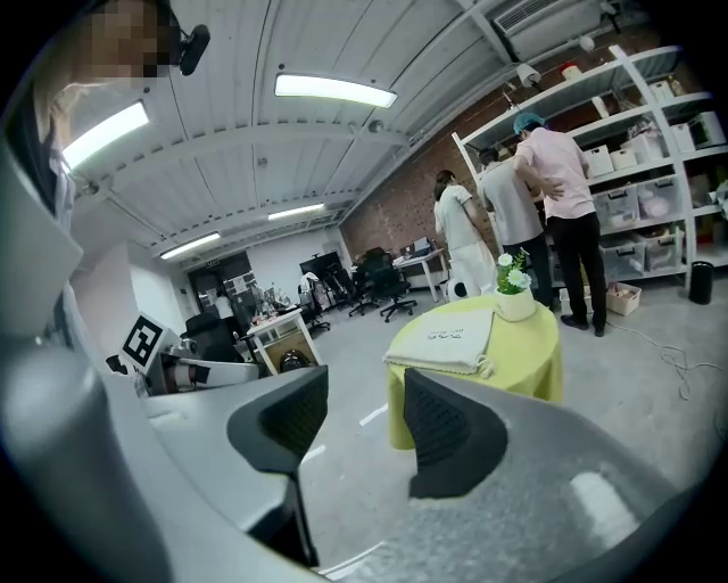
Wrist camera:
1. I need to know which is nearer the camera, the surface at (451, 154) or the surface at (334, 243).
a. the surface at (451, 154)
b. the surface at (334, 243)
a. the surface at (451, 154)
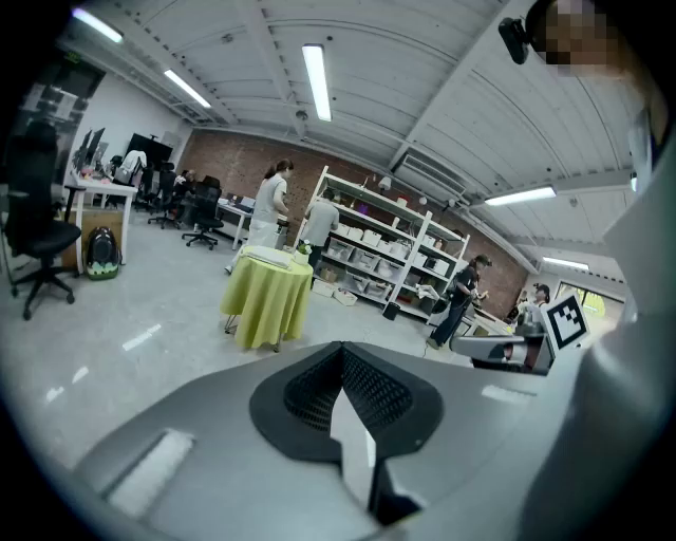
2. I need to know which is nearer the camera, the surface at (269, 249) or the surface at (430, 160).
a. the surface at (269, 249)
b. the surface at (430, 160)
a. the surface at (269, 249)
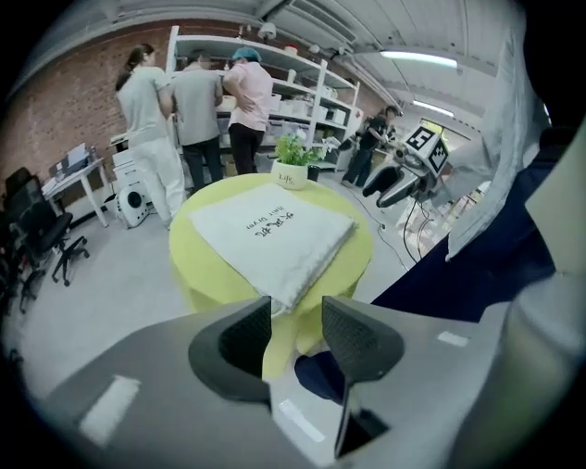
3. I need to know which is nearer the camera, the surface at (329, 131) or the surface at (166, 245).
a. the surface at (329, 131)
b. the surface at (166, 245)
b. the surface at (166, 245)
